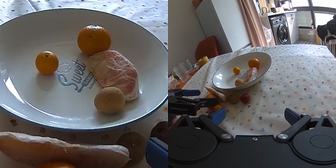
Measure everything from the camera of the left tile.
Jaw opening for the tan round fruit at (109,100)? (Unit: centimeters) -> Looks like 2.9 cm.
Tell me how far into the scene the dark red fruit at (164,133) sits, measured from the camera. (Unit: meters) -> Looks like 0.178 m.
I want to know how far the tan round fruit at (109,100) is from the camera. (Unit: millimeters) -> The depth is 198 mm.
